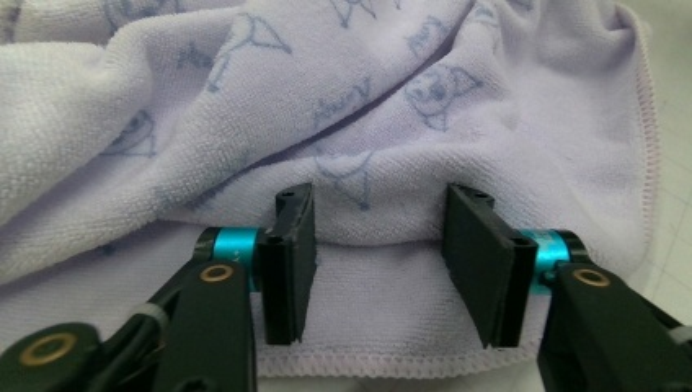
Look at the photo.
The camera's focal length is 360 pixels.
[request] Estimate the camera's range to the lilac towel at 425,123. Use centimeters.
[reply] 11.7cm.
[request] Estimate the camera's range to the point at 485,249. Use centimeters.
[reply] 7.7cm.
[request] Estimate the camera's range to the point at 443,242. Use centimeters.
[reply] 10.7cm.
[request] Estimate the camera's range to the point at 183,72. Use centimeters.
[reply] 10.5cm.
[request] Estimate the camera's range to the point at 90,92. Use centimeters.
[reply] 9.3cm.
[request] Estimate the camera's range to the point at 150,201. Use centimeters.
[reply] 9.2cm.
